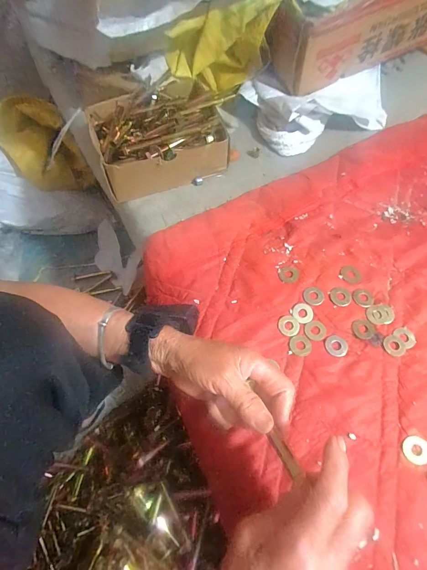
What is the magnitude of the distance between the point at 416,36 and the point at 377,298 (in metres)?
0.469

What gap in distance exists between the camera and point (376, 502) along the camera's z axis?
0.294 metres

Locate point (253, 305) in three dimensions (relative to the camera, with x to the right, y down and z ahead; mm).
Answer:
(48, 25, 381)

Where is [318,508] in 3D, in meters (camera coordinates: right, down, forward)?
(0.065, 0.139, 0.196)

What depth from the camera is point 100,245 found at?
0.925 meters

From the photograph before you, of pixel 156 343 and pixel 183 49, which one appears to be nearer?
pixel 156 343

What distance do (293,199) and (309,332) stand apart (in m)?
0.192

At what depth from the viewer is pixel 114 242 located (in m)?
0.913

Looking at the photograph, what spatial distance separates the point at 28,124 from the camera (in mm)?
841

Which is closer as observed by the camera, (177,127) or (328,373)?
(328,373)

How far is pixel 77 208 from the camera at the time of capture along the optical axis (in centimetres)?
88.8

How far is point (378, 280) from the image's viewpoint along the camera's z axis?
39.0 centimetres

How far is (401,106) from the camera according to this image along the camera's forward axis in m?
0.546

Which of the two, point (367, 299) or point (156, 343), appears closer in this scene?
point (156, 343)

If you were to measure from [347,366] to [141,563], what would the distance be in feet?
1.233

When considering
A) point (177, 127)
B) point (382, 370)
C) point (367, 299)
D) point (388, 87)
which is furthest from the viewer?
point (388, 87)

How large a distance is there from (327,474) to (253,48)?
0.553 m

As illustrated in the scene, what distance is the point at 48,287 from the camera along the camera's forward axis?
0.335m

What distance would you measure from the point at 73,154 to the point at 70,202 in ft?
0.433

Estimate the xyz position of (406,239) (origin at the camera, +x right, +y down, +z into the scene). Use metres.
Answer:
(0.254, -0.060, 0.414)

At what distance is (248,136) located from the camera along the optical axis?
0.528 meters

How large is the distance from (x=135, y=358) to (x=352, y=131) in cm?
48.3

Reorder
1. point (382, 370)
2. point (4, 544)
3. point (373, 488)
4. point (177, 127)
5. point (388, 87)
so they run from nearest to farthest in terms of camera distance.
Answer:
point (373, 488)
point (382, 370)
point (177, 127)
point (4, 544)
point (388, 87)
